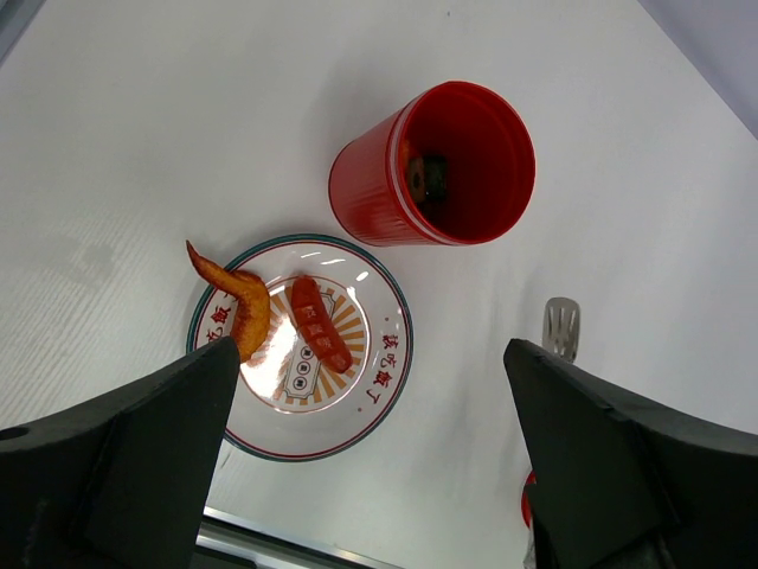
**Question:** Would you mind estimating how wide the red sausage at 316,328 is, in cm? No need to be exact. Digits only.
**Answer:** 3

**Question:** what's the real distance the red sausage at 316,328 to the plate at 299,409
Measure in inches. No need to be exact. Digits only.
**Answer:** 3

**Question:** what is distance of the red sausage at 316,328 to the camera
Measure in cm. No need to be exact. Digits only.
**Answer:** 40

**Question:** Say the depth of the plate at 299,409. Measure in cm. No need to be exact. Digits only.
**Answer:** 42

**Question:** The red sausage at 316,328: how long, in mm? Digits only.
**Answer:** 91

